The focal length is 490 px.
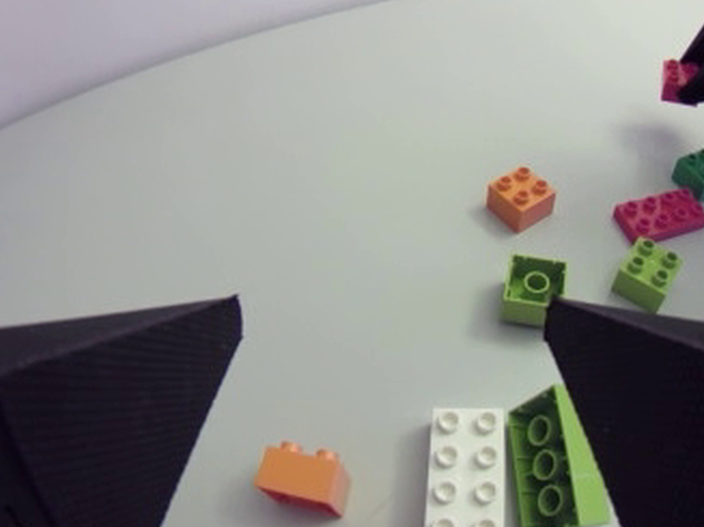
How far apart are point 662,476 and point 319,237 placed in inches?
10.25

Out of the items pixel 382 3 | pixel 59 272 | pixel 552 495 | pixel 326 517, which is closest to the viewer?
pixel 552 495

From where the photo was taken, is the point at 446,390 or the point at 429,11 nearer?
the point at 446,390

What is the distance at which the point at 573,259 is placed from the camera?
0.884 ft

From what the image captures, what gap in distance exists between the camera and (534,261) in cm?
24.6

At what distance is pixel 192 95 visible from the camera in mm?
455

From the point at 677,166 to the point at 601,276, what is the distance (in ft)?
0.383

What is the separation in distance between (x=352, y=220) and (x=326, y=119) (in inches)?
4.89

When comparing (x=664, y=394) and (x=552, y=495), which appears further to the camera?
(x=552, y=495)

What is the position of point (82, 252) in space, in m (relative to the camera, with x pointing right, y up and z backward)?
(-0.200, 0.001, -0.326)

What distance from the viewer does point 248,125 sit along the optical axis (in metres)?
0.403

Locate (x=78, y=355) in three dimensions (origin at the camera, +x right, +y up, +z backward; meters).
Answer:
(-0.037, -0.014, -0.058)

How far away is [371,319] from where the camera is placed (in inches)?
10.41

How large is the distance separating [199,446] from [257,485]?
0.058m

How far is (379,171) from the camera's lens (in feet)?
1.128

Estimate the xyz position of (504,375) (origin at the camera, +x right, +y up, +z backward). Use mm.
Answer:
(74, -57, -231)

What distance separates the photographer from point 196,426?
9.3cm

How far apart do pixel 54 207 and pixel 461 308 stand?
0.340 meters

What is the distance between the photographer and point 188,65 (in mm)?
506

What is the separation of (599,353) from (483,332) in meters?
0.164

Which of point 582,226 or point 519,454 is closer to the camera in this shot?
point 519,454

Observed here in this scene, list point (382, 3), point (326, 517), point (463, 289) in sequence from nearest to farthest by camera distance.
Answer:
point (326, 517)
point (463, 289)
point (382, 3)

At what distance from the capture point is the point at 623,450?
0.077 m
